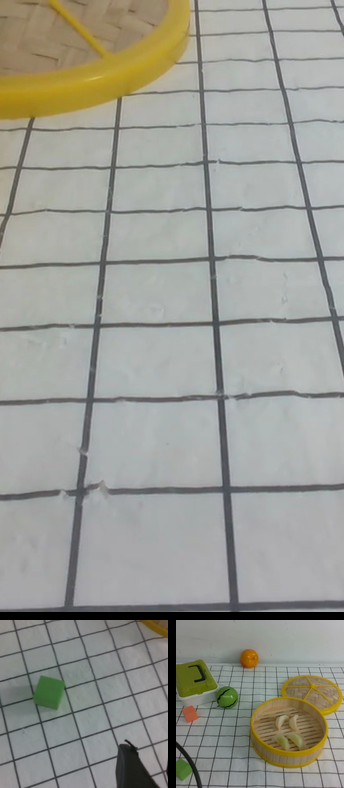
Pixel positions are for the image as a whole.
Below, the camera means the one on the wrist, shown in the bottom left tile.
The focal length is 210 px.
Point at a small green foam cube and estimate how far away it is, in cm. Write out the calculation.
Location: (48, 692)
Endpoints: (35, 689), (62, 696)
Apparent span = sqrt((62 - 35)**2 + (696 - 689)**2) = 28 px
True span ~ 3.7 cm
Depth = focal length * true span / apparent span = 210 * 3.7 / 28 = 27.8 cm
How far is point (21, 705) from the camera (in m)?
0.31
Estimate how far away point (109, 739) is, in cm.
30.6
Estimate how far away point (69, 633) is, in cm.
34.6
